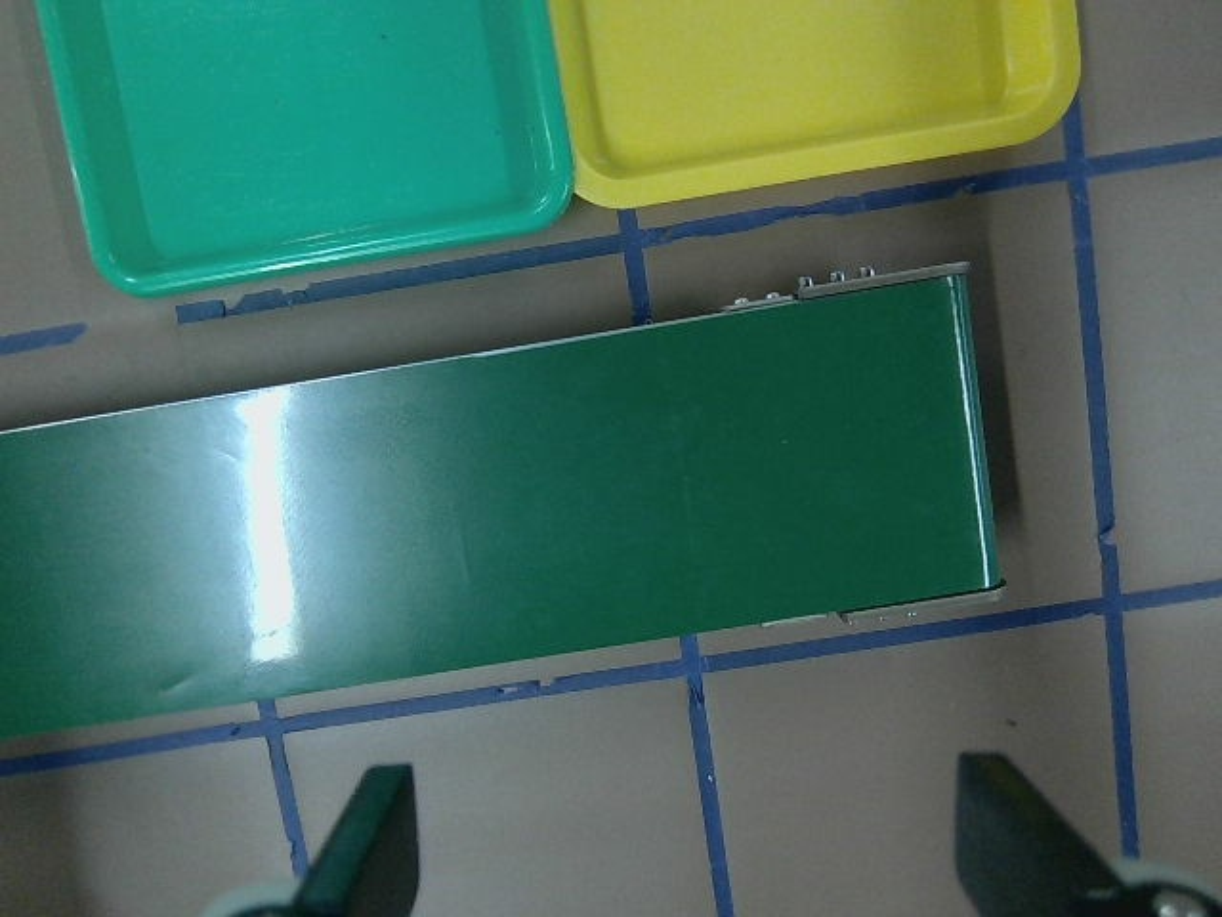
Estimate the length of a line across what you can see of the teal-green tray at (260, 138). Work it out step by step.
Physical size ≈ 25.0 cm
Edges: (69, 153), (554, 70)
Size in the image = √((554 - 69)² + (153 - 70)²) = 492 px
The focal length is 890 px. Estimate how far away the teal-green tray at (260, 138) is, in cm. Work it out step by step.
Depth = focal length · physical size / size in the image = 890 · 25.0 / 492 = 45.2 cm
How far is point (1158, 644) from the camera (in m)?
0.499
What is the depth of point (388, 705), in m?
0.510
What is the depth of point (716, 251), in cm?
47.3
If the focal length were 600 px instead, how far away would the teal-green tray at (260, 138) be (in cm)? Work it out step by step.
Depth = focal length · physical size / size in the image = 600 · 25.0 / 492 = 30.5 cm
